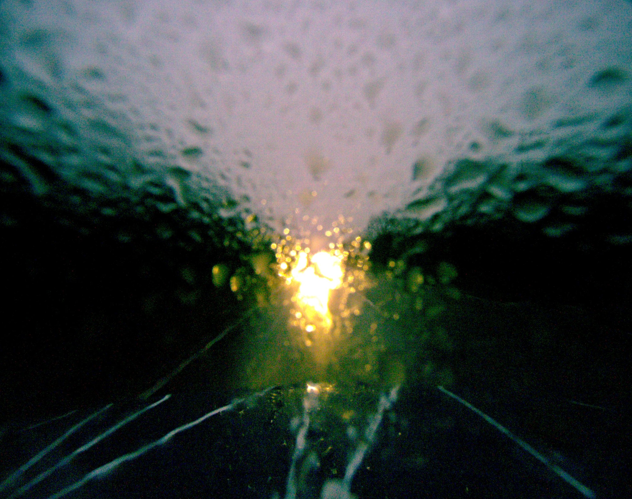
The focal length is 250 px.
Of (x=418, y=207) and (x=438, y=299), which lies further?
(x=418, y=207)

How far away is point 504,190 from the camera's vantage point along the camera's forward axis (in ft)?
49.7

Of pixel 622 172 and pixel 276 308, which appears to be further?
pixel 622 172

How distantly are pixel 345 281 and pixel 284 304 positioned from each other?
9.52 metres

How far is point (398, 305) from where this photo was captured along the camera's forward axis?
838 centimetres

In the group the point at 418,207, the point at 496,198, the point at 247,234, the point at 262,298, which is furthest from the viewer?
the point at 247,234

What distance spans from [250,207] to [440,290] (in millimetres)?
36374

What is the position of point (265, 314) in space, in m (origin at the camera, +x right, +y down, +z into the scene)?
(-1.61, 2.07, 7.67)

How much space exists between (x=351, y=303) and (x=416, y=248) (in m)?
19.5

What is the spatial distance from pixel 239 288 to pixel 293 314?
930 cm

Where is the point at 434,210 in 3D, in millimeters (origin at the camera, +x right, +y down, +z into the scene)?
(10069, -3301, 21113)

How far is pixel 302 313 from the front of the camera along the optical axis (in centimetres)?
757

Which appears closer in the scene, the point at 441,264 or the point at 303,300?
the point at 303,300

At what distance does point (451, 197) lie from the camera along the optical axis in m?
21.5

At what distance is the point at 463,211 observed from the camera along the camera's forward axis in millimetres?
20194

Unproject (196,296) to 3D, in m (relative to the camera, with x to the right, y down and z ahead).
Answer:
(-5.96, 2.34, 12.07)

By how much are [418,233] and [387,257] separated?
28.3 ft

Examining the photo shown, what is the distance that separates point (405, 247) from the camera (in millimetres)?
29643

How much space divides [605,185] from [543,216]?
2663 millimetres

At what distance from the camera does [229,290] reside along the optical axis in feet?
46.6

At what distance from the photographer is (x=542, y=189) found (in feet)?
38.9

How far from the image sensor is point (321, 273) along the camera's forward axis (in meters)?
26.0

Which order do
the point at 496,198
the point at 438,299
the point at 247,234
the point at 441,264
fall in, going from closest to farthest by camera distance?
the point at 438,299 → the point at 496,198 → the point at 441,264 → the point at 247,234
